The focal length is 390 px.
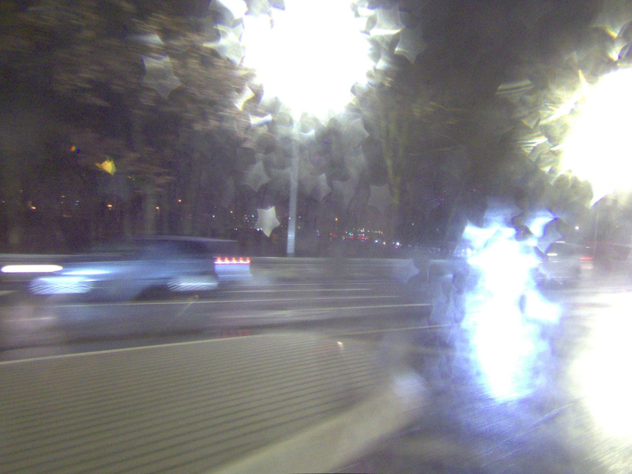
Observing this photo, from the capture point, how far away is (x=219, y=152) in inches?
974

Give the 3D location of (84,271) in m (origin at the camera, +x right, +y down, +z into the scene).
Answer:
(-5.12, 0.74, 8.91)

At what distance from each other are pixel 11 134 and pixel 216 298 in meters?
9.57

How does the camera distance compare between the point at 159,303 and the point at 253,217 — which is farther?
the point at 253,217

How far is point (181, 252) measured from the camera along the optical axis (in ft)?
31.4

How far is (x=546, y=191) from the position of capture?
26.8 m

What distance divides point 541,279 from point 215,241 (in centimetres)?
1158

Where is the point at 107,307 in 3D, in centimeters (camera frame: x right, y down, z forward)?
(-466, 152, 895)

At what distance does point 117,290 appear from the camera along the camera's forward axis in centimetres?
935

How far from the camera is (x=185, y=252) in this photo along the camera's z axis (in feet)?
31.4

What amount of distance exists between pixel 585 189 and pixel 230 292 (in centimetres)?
2287

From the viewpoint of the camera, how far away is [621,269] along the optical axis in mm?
20910

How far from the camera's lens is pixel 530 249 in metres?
14.0

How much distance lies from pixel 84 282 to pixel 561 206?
95.7 ft

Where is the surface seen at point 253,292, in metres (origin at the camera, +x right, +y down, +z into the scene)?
(-1.59, 1.37, 10.05)

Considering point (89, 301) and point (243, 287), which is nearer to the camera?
point (89, 301)

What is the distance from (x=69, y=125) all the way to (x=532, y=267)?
1711cm

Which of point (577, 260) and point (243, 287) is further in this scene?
point (577, 260)

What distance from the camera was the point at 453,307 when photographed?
8.03 m

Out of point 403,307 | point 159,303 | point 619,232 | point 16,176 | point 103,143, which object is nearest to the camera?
point 403,307

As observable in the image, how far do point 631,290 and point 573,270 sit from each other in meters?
2.53

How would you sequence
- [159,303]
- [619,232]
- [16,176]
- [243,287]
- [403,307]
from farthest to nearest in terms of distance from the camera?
[619,232]
[16,176]
[243,287]
[159,303]
[403,307]

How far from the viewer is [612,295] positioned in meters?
10.8
